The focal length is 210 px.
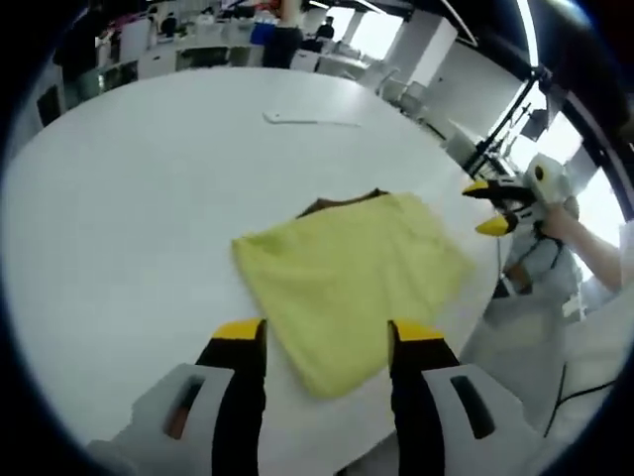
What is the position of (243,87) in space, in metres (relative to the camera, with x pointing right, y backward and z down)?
(-0.262, -0.515, -0.464)

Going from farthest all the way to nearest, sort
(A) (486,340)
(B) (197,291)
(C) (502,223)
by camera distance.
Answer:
(A) (486,340) > (C) (502,223) > (B) (197,291)

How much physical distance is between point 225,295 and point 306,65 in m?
2.580

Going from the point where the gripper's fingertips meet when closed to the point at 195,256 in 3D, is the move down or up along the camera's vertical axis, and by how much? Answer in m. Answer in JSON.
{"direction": "up", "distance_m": 0.025}

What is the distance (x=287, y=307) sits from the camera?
19.7 centimetres

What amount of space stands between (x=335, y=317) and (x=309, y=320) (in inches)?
1.10

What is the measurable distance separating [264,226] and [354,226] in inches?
4.82

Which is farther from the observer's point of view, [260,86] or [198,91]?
[260,86]

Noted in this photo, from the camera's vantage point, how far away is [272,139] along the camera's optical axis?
1.237 ft

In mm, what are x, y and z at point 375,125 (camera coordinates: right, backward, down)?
(166, -614, -354)

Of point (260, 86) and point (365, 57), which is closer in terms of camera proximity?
point (260, 86)

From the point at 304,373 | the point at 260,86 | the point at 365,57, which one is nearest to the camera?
the point at 304,373

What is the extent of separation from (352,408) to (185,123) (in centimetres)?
55.5

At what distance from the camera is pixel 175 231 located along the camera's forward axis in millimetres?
208

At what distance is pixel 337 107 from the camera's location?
60.3cm

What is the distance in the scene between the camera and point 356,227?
0.968ft

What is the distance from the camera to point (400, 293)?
25.3cm

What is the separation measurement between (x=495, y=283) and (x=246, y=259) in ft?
1.696

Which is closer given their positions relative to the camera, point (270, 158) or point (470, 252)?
point (270, 158)

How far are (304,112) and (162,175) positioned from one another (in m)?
0.398

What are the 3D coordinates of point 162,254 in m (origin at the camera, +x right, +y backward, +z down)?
(-0.186, -0.187, 0.024)

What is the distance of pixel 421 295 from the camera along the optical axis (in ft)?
0.857

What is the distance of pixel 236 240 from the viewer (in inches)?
8.59

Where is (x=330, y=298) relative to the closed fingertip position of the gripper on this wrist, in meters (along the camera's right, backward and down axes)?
(0.008, -0.094, 0.020)

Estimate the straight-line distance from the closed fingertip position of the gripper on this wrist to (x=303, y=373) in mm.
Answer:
85

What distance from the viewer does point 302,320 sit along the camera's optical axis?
0.635 ft

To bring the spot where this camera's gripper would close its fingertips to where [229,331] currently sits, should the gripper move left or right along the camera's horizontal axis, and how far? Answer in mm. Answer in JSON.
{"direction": "left", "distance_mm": 43}
